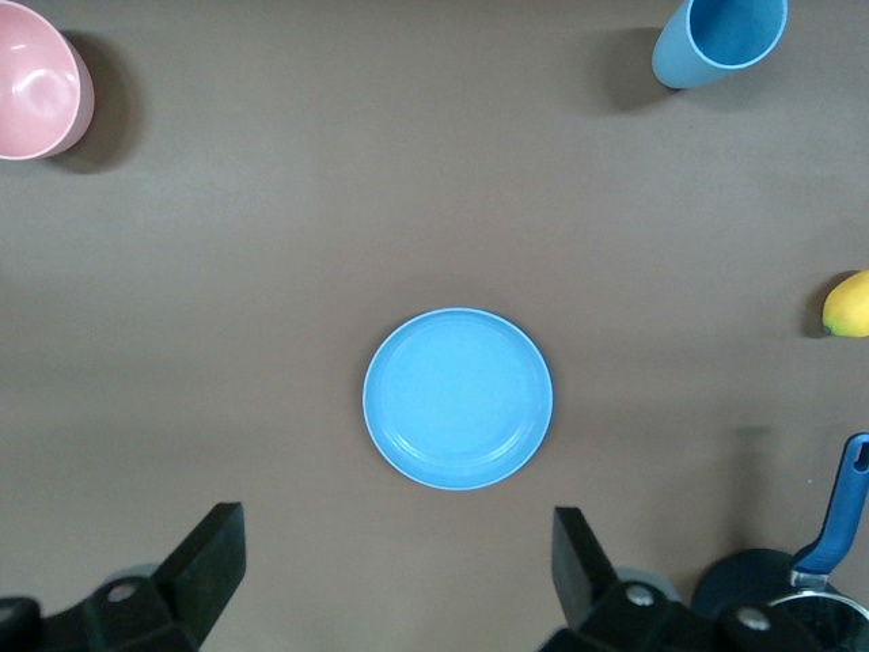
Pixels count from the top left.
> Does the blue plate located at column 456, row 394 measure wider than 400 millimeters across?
No.
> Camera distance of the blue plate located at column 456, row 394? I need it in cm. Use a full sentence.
The z-distance from the camera to the blue plate located at column 456, row 394 is 56.6 centimeters.
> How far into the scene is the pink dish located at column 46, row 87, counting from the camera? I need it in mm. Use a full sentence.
In this image, the depth of the pink dish located at column 46, row 87 is roughly 517 millimeters.
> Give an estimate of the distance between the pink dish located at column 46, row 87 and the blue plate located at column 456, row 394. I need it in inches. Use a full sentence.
Going straight from the pink dish located at column 46, row 87 to the blue plate located at column 456, row 394 covers 20.3 inches.
